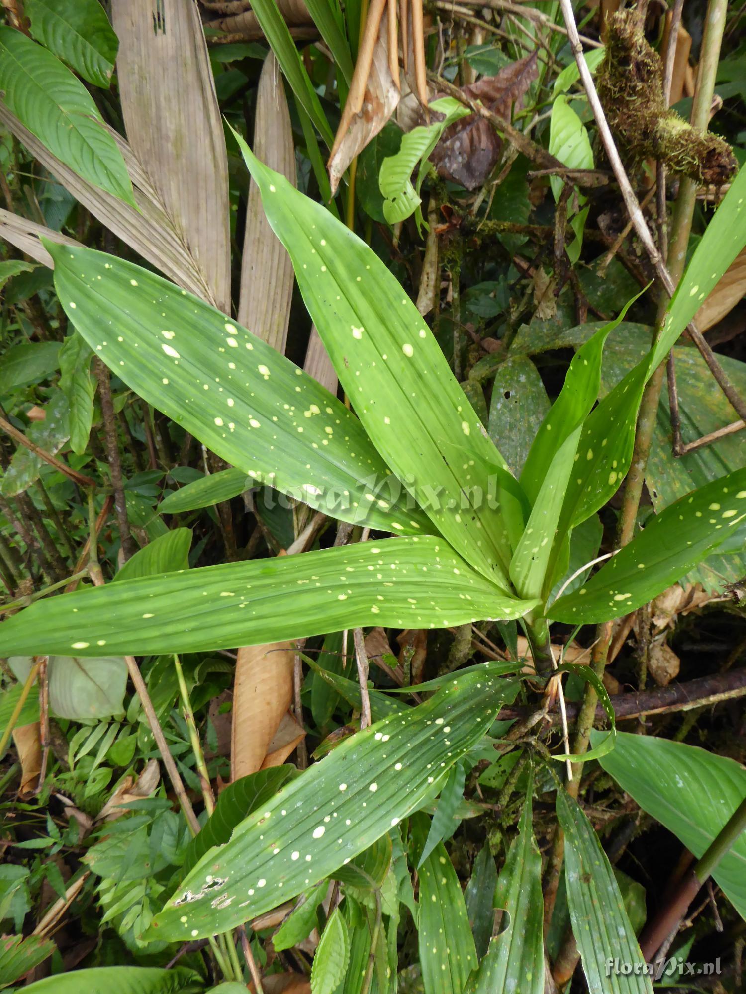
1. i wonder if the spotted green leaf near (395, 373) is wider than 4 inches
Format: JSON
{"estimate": false}
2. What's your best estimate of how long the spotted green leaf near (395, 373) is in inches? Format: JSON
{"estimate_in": 14.0}
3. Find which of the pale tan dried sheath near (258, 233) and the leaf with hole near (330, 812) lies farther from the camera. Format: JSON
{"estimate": "pale tan dried sheath"}
